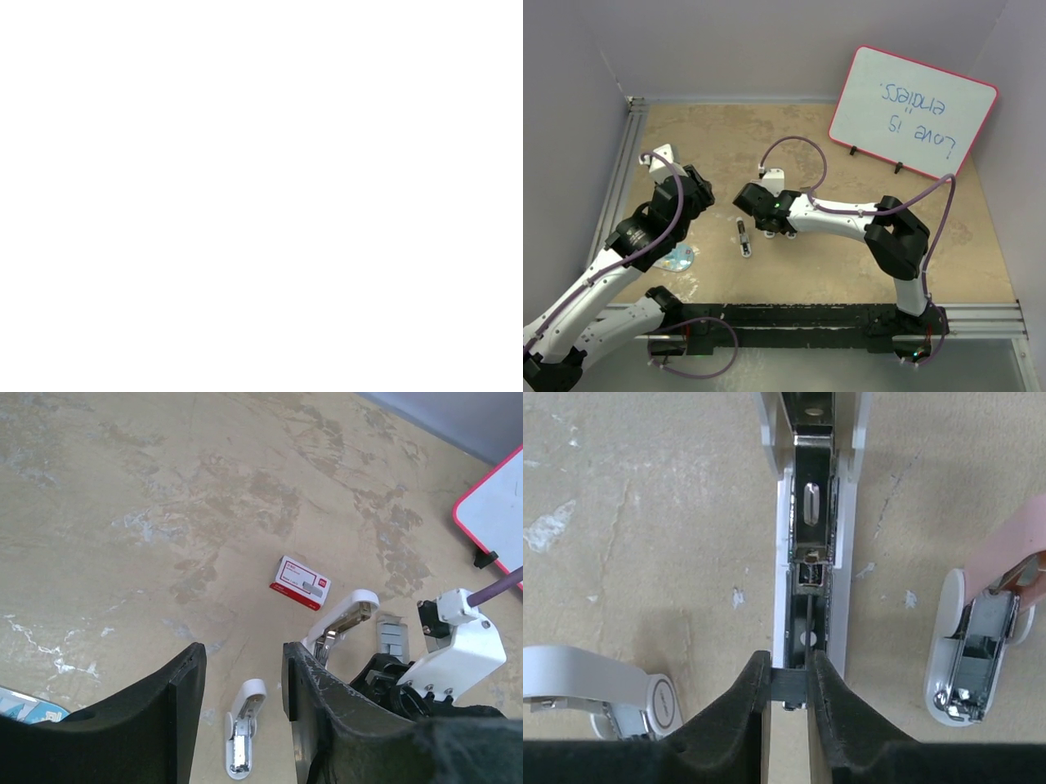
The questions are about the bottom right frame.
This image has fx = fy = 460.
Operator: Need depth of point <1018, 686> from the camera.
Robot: 7.4 in.
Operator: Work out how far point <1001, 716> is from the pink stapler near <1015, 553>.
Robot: 4.0 in.
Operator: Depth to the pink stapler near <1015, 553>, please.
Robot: 4.8 in.
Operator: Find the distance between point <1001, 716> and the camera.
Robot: 7.6 in.
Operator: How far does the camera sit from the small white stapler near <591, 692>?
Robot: 5.8 in.
